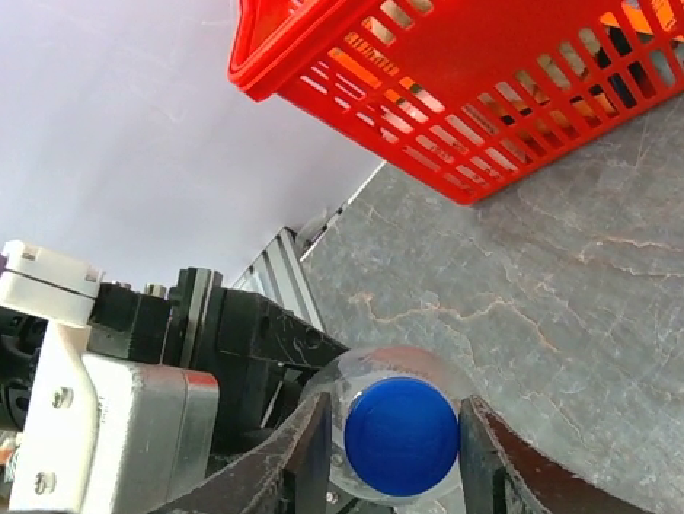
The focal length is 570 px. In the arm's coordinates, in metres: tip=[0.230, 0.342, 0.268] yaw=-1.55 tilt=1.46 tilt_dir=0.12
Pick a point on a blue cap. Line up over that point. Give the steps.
Blue cap: pixel (402, 428)
Where the gripper would land: (394, 407)
Gap right in the picture ~ 0.002 m
Gap up in the picture ~ -0.006 m
Picture right, in the arm's axes = (cos(yaw), sin(yaw)) = (cos(-1.55), sin(-1.55)) = (0.021, -1.000)
Picture up, in the arm's axes = (-sin(yaw), cos(yaw)) = (1.000, 0.021)
Move = gap right * picture right + gap up * picture up = 0.002 * (0.021, -1.000) + (-0.006) * (1.000, 0.021) = (-0.006, -0.002) m
Goal = tip + move = (0.230, 0.342) + (-0.006, -0.002) = (0.224, 0.340) m
Distance to move = sqrt((-0.006)**2 + (-0.002)**2) = 0.006 m
Lined up before the move (within 0.02 m)? 0.006 < 0.02, so yes
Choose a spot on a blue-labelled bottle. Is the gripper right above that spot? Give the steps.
Blue-labelled bottle: pixel (396, 395)
Where the gripper would land: (394, 407)
Gap right in the picture ~ 0.004 m
Gap up in the picture ~ 0.001 m
Picture right, in the arm's axes = (cos(yaw), sin(yaw)) = (cos(-1.55), sin(-1.55)) = (0.021, -1.000)
Picture up, in the arm's axes = (-sin(yaw), cos(yaw)) = (1.000, 0.021)
Move = gap right * picture right + gap up * picture up = 0.004 * (0.021, -1.000) + 0.001 * (1.000, 0.021) = (0.001, -0.004) m
Goal = tip + move = (0.230, 0.342) + (0.001, -0.004) = (0.231, 0.338) m
Distance to move = sqrt(0.001**2 + (-0.004)**2) = 0.004 m
Lined up (within 0.02 m)? 0.004 < 0.02, so yes
